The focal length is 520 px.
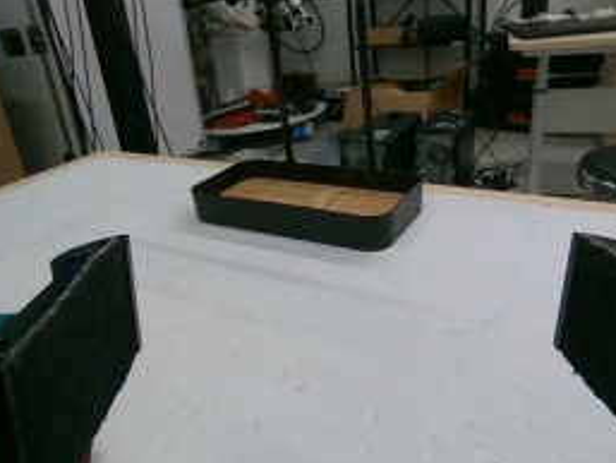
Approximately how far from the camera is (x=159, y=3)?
2311 mm

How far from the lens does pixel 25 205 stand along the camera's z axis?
0.591 metres

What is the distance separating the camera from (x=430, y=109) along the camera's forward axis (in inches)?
99.73

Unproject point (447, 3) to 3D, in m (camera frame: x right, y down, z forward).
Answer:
(0.817, -1.343, 3.115)

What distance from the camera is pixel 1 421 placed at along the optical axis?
6.1 centimetres

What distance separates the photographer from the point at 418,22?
9.972 ft

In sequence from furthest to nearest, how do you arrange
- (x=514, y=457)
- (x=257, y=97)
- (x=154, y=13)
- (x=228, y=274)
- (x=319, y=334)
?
1. (x=257, y=97)
2. (x=154, y=13)
3. (x=228, y=274)
4. (x=319, y=334)
5. (x=514, y=457)

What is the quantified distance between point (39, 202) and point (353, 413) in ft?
1.606

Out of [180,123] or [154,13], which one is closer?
[154,13]

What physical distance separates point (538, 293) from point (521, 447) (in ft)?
0.426

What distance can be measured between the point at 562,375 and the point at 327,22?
340.3 cm

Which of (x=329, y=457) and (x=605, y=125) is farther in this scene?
(x=605, y=125)

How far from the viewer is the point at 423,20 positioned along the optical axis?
3.021 m

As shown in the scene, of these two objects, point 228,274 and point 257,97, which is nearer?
point 228,274

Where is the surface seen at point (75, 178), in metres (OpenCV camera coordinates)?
(-0.300, -0.068, 0.662)

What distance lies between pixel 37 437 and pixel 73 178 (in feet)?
2.177

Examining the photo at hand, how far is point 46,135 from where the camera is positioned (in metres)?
2.203

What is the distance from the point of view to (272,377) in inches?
11.14

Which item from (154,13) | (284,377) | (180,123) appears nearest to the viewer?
(284,377)

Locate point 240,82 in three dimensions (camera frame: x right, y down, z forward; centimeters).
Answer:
(-39.7, -87.3, 306.9)

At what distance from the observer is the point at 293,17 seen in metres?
3.008

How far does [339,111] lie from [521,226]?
3.075m

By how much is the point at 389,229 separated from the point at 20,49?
2172mm
